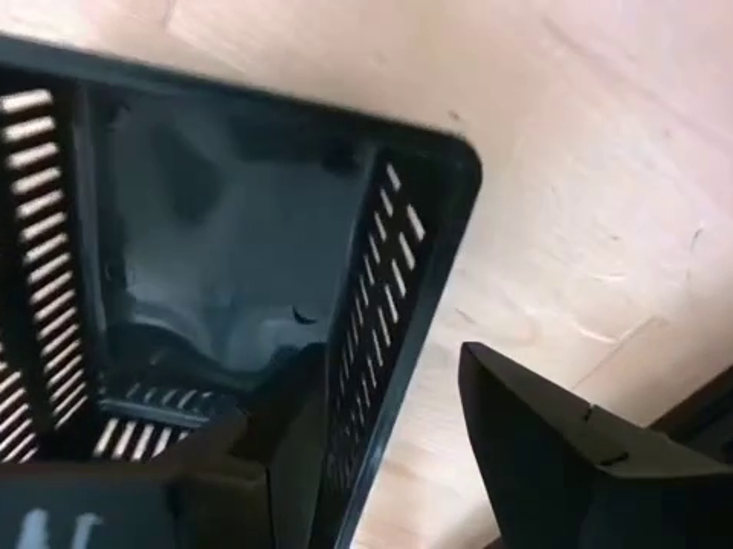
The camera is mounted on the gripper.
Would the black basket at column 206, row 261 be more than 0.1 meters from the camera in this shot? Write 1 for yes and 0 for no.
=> 1
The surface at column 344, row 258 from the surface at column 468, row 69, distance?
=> 0.064 meters
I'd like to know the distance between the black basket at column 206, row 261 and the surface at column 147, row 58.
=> 0.060 meters
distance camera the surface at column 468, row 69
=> 0.130 meters
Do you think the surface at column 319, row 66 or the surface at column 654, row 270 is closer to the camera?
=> the surface at column 319, row 66
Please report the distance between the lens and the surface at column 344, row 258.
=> 0.155 meters
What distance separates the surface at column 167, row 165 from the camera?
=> 0.138 meters
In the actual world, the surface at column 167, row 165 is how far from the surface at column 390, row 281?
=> 0.072 meters
